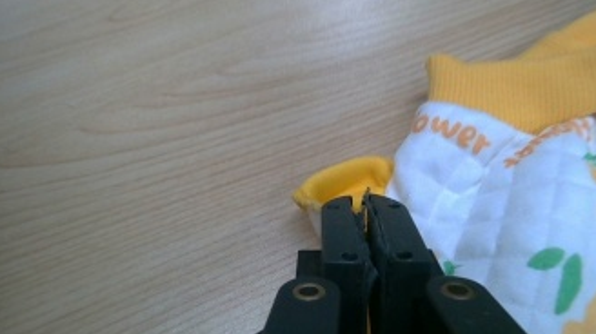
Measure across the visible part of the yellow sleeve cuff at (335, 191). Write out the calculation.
Real span ≈ 2.5 cm
Opposite edges: (299, 205), (391, 171)
Span in pixels = √((391 - 299)² + (205 - 171)²) = 98 px
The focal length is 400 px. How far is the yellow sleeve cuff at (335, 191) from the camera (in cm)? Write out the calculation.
Distance from the camera = focal length · real span / span in pixels = 400 · 2.5 / 98 = 10.2 cm
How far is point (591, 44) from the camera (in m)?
0.14
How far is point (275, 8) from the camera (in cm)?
16.5
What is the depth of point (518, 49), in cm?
15.6
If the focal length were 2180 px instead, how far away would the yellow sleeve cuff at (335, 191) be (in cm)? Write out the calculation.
Distance from the camera = focal length · real span / span in pixels = 2180 · 2.5 / 98 = 55.6 cm
